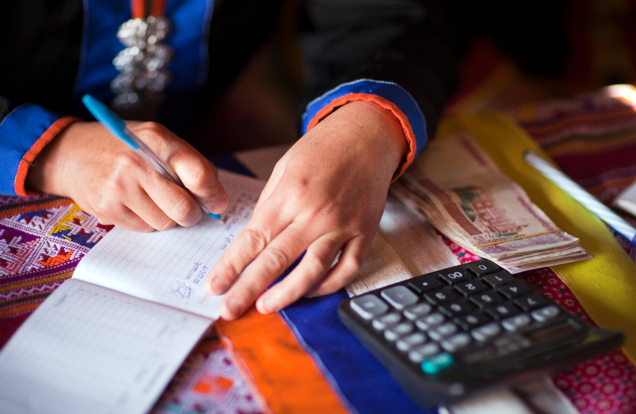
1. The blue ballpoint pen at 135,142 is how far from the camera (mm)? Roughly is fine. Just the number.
369
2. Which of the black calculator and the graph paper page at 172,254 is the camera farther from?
graph paper page
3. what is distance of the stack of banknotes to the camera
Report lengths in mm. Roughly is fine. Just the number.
459
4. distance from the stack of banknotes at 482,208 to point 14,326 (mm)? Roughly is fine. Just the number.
344
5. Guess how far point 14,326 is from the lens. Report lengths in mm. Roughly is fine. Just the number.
353
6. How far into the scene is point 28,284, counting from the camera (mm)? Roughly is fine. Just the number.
384
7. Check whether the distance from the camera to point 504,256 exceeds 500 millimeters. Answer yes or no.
no
